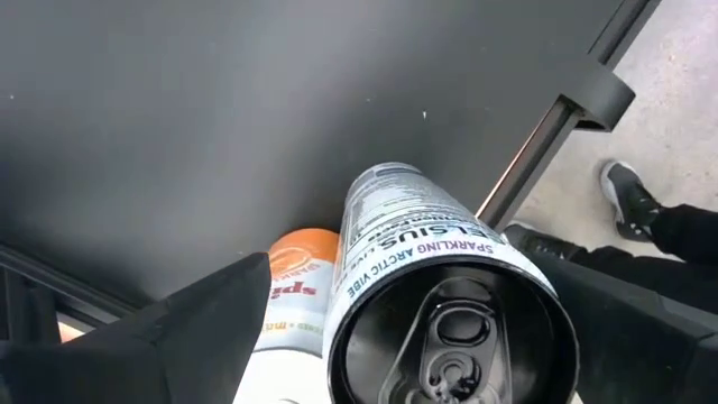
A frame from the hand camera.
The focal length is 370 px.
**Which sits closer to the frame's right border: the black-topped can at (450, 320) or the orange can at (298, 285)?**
the black-topped can

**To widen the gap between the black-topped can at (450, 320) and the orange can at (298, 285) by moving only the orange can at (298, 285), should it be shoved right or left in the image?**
left

